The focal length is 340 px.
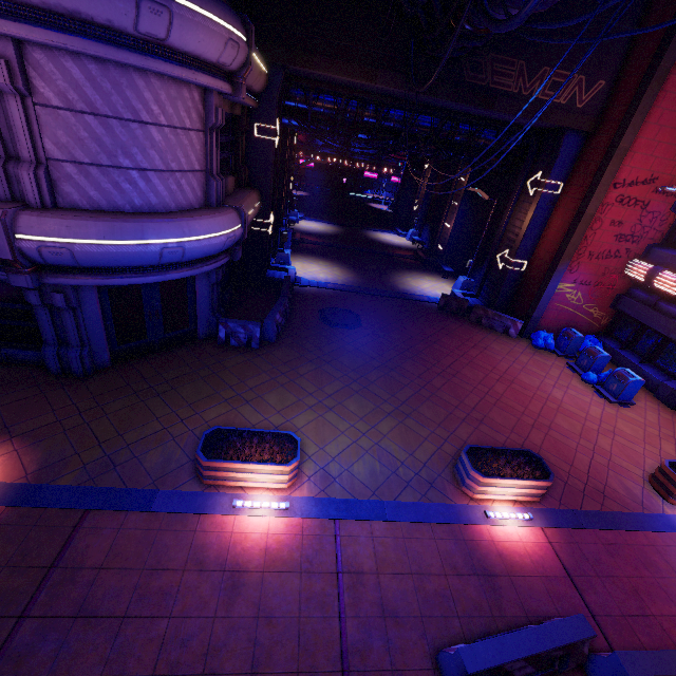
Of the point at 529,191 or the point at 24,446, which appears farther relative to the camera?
the point at 529,191

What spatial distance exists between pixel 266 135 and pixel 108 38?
8355mm

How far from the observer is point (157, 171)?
8.48 metres

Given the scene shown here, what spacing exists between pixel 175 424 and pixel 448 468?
7386mm

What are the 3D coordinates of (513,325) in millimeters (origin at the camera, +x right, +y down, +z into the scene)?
(8943, -618, 17188)

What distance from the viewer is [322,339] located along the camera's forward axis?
14.0 metres

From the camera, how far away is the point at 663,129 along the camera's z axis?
13141mm

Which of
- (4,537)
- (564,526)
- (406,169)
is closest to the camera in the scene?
(4,537)

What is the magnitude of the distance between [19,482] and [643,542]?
14.2 meters

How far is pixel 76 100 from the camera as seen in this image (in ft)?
23.1

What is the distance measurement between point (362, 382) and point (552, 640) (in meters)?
7.68

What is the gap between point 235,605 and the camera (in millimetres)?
5777

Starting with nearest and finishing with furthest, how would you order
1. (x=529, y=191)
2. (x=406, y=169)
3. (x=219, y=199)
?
1. (x=219, y=199)
2. (x=529, y=191)
3. (x=406, y=169)

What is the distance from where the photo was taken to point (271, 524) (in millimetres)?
7074

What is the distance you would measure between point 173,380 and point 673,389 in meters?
19.1

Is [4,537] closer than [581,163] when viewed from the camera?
Yes

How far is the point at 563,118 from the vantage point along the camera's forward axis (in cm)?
1426

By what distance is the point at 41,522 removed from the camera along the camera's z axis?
20.9 ft

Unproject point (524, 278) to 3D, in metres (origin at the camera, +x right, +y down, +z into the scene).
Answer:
(9.97, -3.19, 18.08)

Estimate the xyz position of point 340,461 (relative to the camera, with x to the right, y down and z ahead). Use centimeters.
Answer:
(7, 319, 877)

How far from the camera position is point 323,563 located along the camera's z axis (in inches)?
259

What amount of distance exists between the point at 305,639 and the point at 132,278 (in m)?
8.62
